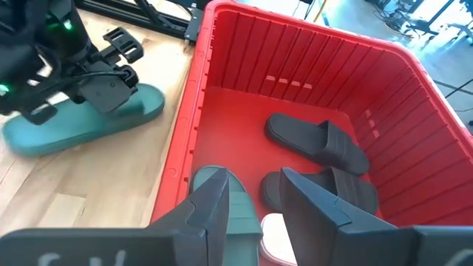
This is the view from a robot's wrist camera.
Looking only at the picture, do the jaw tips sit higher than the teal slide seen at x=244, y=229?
Yes
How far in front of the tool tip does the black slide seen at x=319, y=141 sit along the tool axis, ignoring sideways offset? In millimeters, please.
385 mm
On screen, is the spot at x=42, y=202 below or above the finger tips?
Below
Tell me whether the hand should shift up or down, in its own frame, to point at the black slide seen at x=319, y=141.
Down
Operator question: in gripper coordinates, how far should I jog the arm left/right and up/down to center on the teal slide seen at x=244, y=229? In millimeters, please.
Right: 2 mm, then down: 186 mm
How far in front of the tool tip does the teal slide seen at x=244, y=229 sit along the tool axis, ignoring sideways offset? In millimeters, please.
172 mm
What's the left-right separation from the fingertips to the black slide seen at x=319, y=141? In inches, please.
Right: 6.7 in
